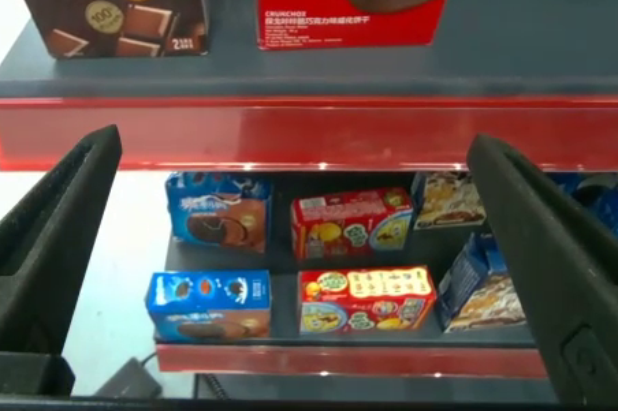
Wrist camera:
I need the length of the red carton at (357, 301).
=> about 14.5 cm
